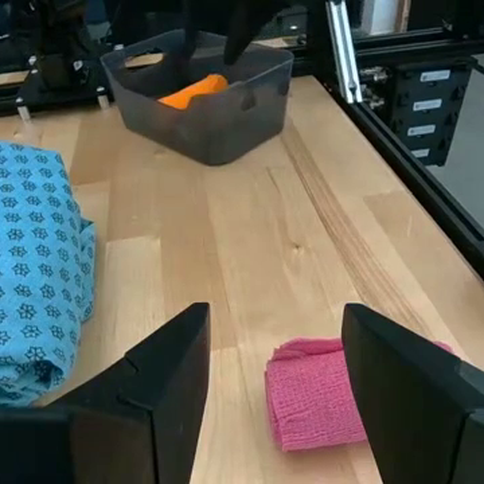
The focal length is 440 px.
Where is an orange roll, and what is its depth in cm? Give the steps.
Pixel: (211, 85)
Edges: (168, 105), (225, 78)
Apparent span = sqrt((225 - 168)^2 + (105 - 78)^2) = 63 px
Actual span: about 8.2 cm
Distance = focal length * actual span / apparent span = 440 * 8.2 / 63 = 57.3 cm
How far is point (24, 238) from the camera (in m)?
0.333
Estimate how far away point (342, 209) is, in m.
0.494
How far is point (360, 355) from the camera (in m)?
0.093
